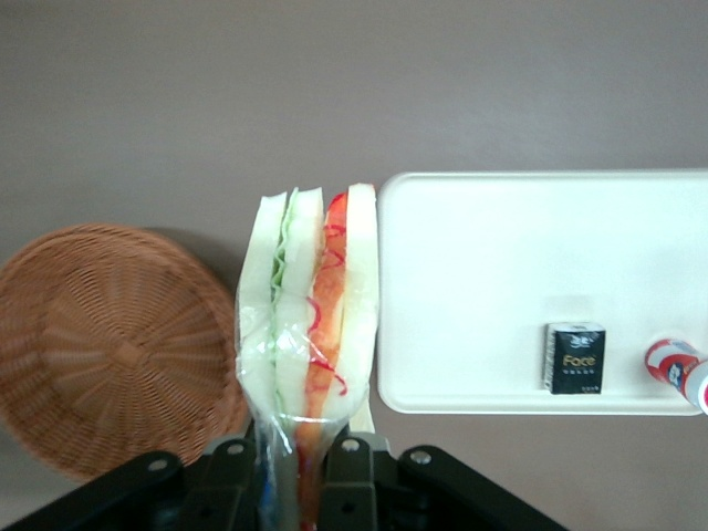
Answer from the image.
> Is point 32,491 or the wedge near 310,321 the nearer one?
wedge near 310,321
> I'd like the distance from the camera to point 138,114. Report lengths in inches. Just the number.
17.7
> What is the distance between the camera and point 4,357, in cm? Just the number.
46.1
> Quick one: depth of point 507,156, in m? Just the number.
0.441
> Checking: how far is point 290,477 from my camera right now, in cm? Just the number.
12.2
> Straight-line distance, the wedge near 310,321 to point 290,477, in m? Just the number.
0.045
